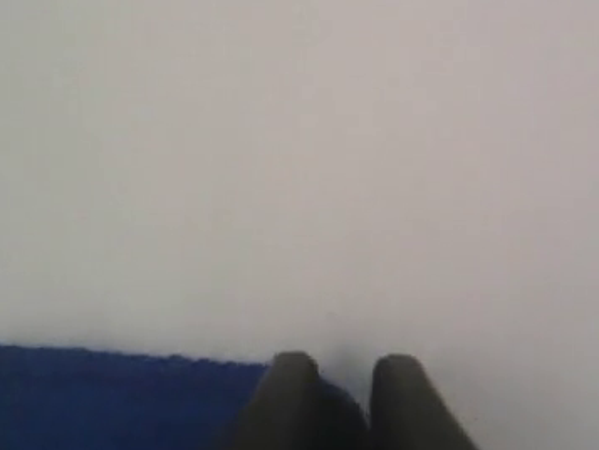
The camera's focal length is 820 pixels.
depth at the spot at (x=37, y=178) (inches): 6
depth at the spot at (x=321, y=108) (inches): 6
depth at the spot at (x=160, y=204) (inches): 6
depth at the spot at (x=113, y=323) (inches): 5
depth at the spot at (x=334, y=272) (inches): 5
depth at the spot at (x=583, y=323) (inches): 5
